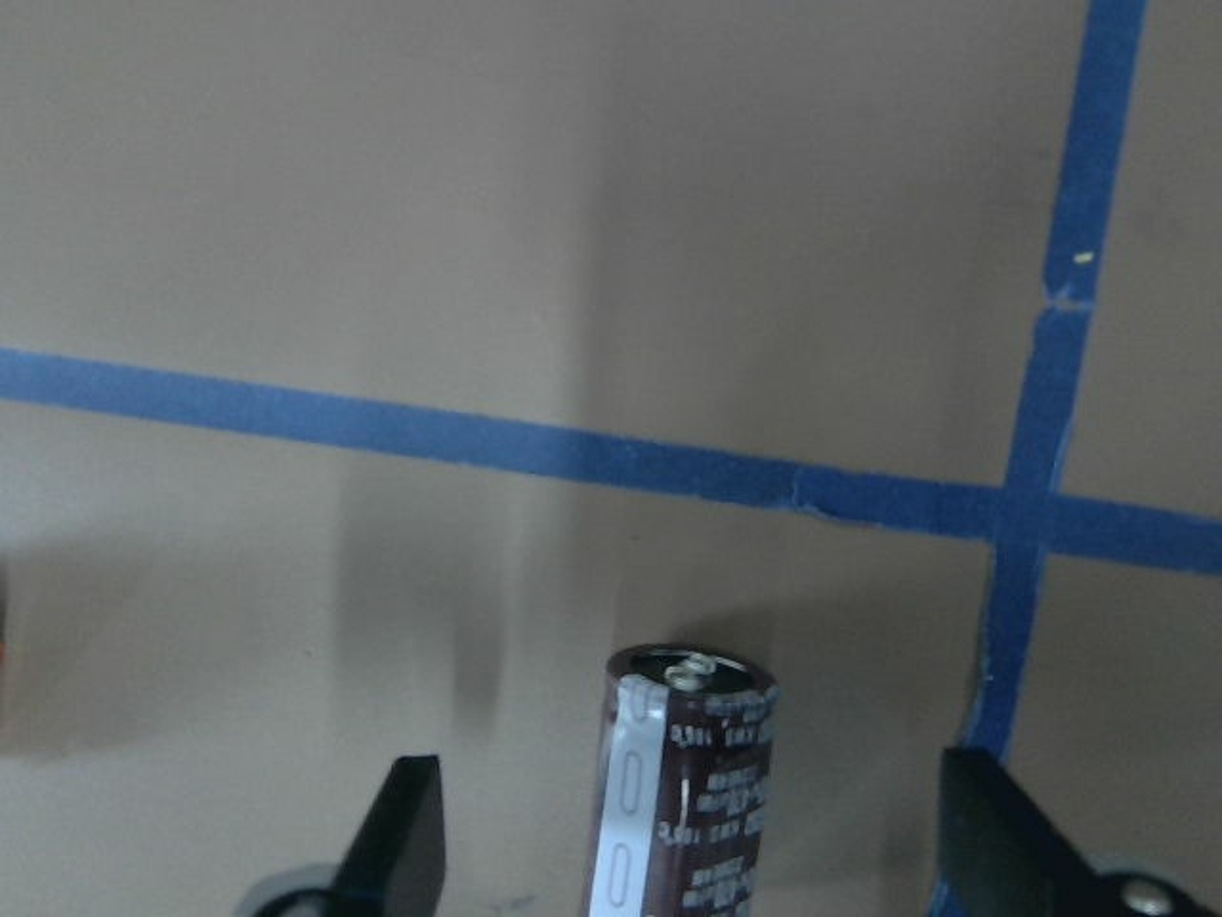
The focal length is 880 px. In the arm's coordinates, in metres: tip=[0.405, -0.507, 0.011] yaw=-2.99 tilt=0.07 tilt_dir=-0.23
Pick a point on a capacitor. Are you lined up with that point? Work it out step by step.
Capacitor: pixel (688, 795)
Where the gripper would land: (684, 778)
Gap right in the image ≈ 0.000 m
Gap up in the image ≈ 0.006 m
Image right, in the arm's axes = (cos(yaw), sin(yaw)) = (cos(-2.99), sin(-2.99)) = (-0.989, -0.151)
Image up, in the arm's axes = (-sin(yaw), cos(yaw)) = (0.151, -0.989)
Move = gap right × image right + gap up × image up = 0.000 × (-0.989, -0.151) + 0.006 × (0.151, -0.989) = (0.001, -0.006) m
Goal = tip + move = (0.405, -0.507) + (0.001, -0.006) = (0.406, -0.513) m
Distance to move = √(0.001² + (-0.006)²) = 0.006 m
Lined up (within 0.02 m)? 0.006 < 0.02, so yes
